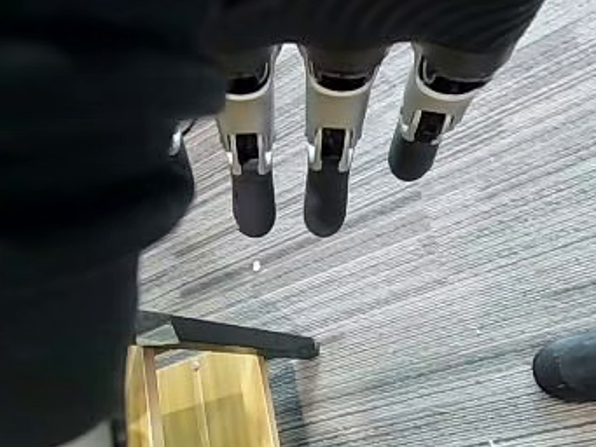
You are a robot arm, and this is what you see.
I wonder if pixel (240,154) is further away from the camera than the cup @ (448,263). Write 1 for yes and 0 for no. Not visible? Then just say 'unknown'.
unknown
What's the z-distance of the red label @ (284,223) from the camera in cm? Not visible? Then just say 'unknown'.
unknown
Find the real distance, not the image one, between pixel (373,336) and pixel (497,357). Report lengths in cm.
13
